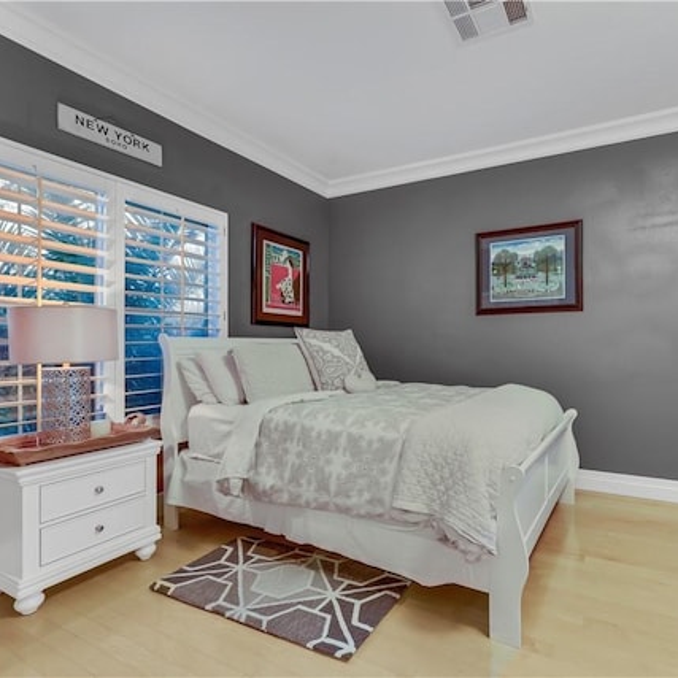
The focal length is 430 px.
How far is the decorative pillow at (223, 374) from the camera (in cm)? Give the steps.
Endpoints: (209, 350), (232, 405)
Real size ~ 35.0 cm
Size in the image = sqrt((232 - 209)**2 + (405 - 350)**2) = 60 px
Depth = focal length * real size / size in the image = 430 * 35.0 / 60 = 250.8 cm
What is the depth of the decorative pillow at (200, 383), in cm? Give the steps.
Endpoints: (184, 357), (209, 404)
Real size ~ 31.2 cm
Size in the image = sqrt((209 - 184)**2 + (404 - 357)**2) = 53 px
Depth = focal length * real size / size in the image = 430 * 31.2 / 53 = 253.1 cm
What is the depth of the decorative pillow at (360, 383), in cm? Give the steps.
Endpoints: (343, 386), (377, 382)
Real size ~ 22.8 cm
Size in the image = sqrt((377 - 343)**2 + (386 - 382)**2) = 34 px
Depth = focal length * real size / size in the image = 430 * 22.8 / 34 = 288.4 cm
